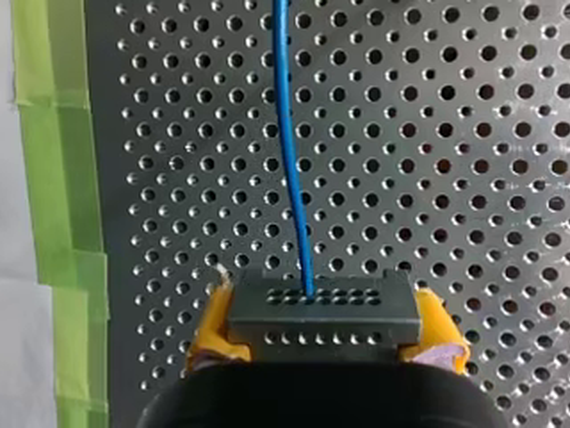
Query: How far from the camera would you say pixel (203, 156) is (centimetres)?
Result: 33.0cm
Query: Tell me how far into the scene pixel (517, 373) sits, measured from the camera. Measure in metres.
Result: 0.308m
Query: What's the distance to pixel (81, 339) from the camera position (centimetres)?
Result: 37.4cm
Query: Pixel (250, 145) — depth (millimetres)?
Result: 323mm
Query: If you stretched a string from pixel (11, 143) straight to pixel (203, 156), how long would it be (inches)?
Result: 5.2in
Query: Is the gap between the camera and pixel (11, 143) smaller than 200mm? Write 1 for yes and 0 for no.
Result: 0
